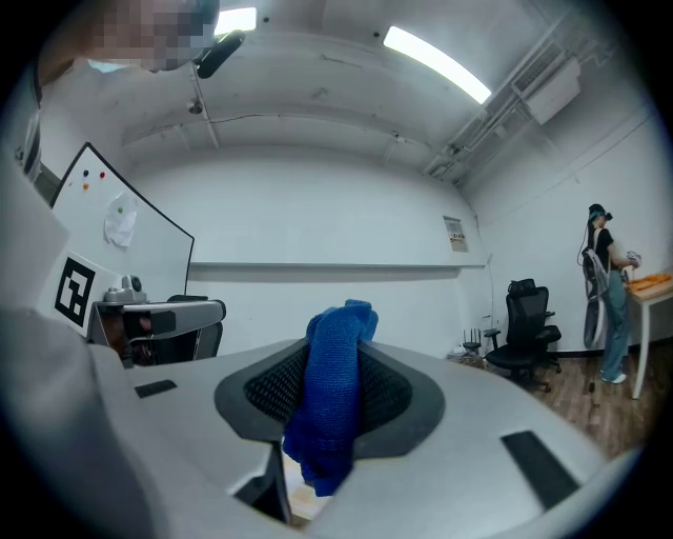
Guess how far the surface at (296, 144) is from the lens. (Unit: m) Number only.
1.65
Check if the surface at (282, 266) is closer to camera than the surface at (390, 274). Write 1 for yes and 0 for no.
1
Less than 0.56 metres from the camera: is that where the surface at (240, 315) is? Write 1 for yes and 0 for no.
0
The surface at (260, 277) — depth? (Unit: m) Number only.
1.40
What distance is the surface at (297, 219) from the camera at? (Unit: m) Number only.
1.43
